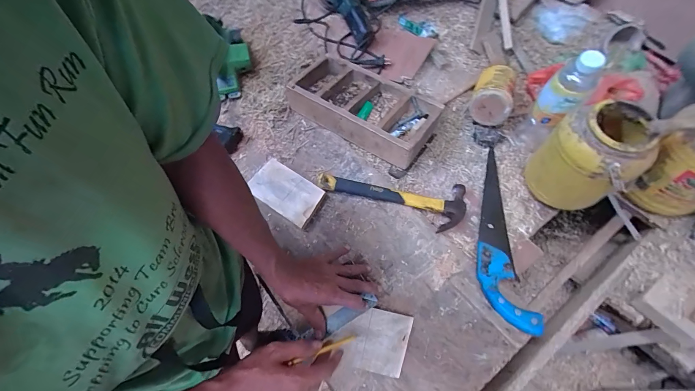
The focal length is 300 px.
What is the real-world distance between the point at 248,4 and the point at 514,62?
86.5 cm

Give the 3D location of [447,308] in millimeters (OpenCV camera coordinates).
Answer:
(189, 214, 573)

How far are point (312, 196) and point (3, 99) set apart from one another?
546mm

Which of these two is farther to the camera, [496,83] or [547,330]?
[496,83]

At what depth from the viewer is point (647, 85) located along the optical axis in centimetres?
69.6

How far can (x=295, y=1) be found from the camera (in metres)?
1.01

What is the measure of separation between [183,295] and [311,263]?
0.22 m

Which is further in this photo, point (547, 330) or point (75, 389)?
point (547, 330)

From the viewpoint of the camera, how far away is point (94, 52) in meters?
0.19

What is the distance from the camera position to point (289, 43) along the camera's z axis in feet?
3.07

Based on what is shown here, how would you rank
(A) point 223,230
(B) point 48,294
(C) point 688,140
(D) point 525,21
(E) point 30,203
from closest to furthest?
(E) point 30,203 < (B) point 48,294 < (A) point 223,230 < (C) point 688,140 < (D) point 525,21

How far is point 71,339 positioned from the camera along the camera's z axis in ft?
0.81

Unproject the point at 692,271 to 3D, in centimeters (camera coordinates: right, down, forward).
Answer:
(65.9, 14.6, 57.7)

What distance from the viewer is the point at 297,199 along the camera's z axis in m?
0.69

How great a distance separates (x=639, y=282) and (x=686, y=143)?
278 millimetres

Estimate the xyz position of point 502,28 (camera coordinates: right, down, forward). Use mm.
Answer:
(428, -461, 841)

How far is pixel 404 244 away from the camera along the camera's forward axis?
643 mm

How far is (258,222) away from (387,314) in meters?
0.29

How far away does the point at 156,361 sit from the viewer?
41.5 cm

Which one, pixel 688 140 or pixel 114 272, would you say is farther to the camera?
pixel 688 140

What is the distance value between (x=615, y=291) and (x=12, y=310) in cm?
89.5

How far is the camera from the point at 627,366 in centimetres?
85.8

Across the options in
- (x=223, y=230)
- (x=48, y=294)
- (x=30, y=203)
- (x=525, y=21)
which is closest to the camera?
(x=30, y=203)
